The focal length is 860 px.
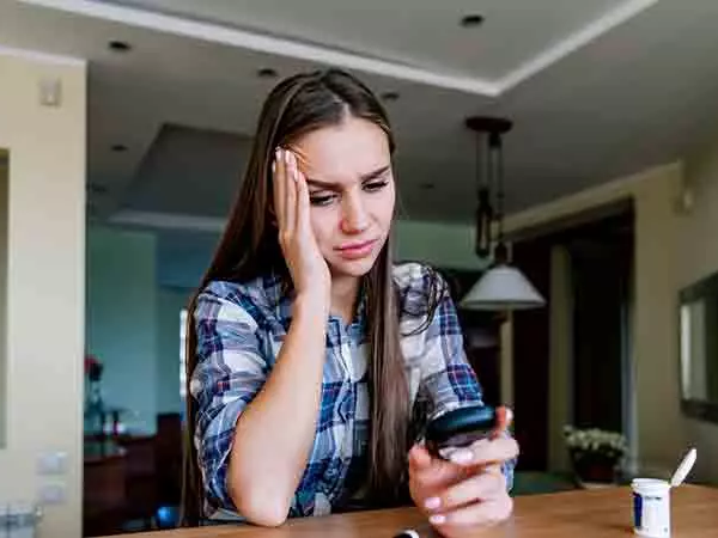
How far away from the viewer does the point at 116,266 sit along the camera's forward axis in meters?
7.24

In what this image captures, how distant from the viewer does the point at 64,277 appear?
9.89 feet

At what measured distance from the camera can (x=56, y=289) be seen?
3.00 metres

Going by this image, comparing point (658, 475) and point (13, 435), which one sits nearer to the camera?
point (13, 435)

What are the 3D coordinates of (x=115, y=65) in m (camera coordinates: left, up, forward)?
(0.87, 0.73, 3.08)

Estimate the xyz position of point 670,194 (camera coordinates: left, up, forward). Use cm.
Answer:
(-170, 41, 467)

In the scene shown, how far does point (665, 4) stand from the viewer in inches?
97.7

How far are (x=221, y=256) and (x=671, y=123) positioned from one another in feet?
10.9

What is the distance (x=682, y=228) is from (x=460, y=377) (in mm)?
3829

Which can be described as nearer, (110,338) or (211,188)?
(211,188)

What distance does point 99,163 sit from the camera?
4715mm

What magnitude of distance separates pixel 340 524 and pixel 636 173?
14.6 feet

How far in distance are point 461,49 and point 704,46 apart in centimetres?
80

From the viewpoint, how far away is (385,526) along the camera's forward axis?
2.74 ft

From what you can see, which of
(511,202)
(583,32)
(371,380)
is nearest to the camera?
(371,380)

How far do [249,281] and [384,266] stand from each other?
0.53 feet

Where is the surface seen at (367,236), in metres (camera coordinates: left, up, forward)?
(-0.01, 0.03, 0.90)

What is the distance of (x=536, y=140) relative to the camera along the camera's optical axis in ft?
13.8

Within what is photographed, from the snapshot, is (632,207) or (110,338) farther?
(110,338)

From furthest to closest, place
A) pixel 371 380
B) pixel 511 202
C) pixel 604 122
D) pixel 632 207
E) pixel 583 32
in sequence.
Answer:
pixel 511 202 → pixel 632 207 → pixel 604 122 → pixel 583 32 → pixel 371 380

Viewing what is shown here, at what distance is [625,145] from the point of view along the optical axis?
14.0ft

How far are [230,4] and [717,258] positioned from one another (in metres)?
2.49

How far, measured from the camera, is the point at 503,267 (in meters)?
3.92
